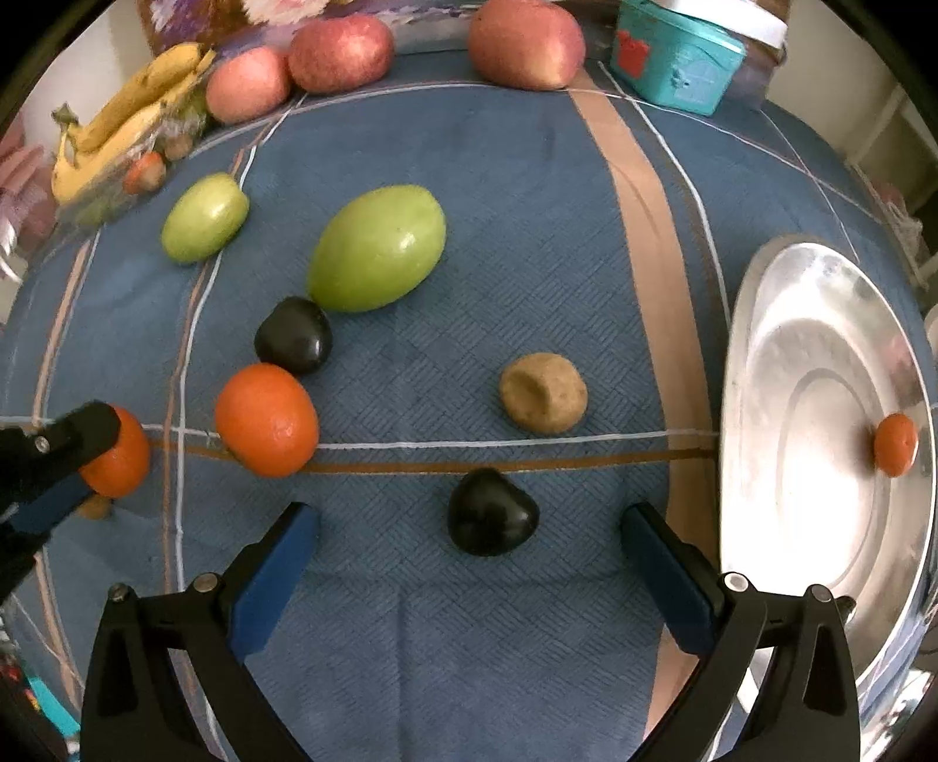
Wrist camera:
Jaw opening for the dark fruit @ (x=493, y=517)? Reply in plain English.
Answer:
Around 2.5 cm, I'd say.
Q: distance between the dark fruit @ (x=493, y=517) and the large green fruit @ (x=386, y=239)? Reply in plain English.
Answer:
Roughly 8.8 cm in a straight line.
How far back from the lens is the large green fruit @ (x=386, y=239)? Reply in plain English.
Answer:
That's 10.2 cm.
